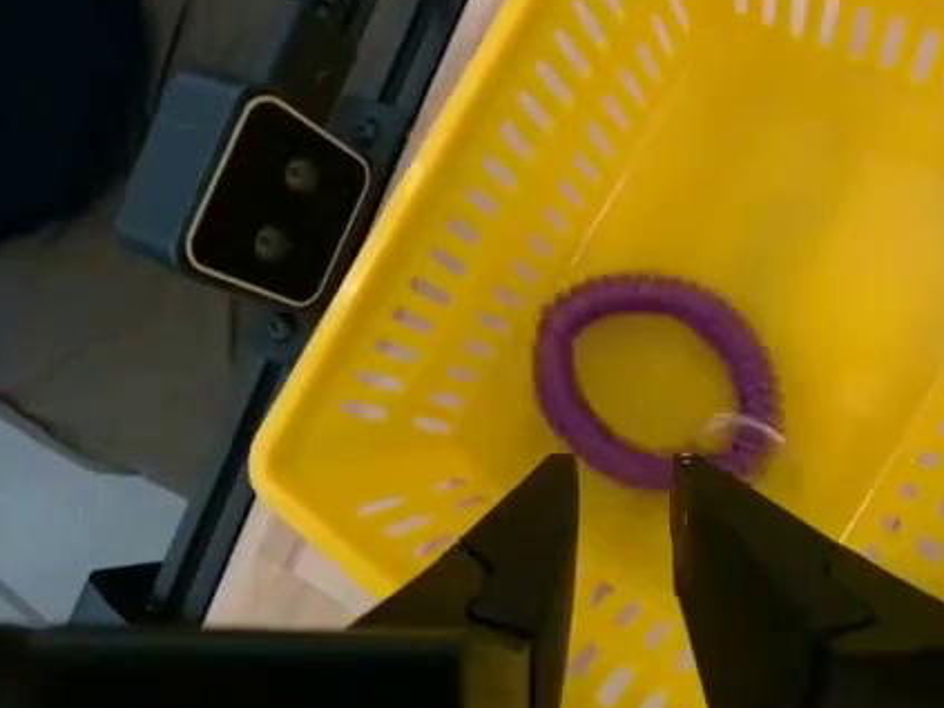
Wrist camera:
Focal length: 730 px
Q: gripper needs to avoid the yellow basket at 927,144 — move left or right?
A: Left.
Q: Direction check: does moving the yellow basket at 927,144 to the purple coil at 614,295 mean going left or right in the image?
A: Left.
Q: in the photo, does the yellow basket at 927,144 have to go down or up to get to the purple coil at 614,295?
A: Down.
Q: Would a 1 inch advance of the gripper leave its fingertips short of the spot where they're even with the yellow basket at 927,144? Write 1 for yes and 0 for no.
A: 1
